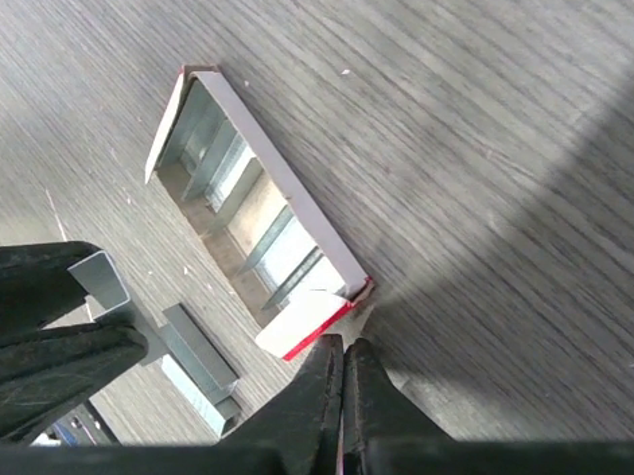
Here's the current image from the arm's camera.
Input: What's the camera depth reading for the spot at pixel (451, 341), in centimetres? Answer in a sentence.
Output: That's 12.7 centimetres.
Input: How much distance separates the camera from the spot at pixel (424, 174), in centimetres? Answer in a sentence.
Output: The camera is 11.8 centimetres from the spot at pixel (424, 174).
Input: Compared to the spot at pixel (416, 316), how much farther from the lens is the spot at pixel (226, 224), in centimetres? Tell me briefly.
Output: Around 3.5 centimetres deeper.
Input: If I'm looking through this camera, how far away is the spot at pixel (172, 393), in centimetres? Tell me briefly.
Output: 24.8 centimetres or so.
